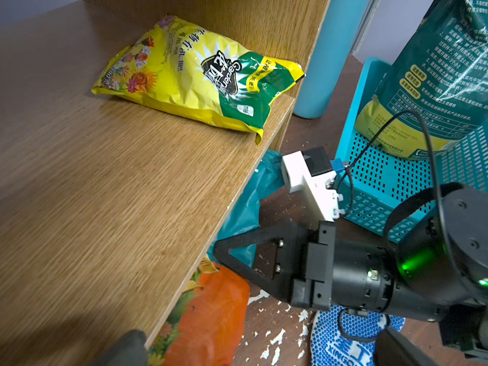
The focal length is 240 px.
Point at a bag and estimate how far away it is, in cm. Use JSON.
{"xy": [187, 72], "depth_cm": 18.1}
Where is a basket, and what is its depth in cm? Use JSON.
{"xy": [390, 177], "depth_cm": 46.6}
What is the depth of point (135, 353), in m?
0.09
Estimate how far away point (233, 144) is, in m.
0.20
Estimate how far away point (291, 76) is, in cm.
22.4
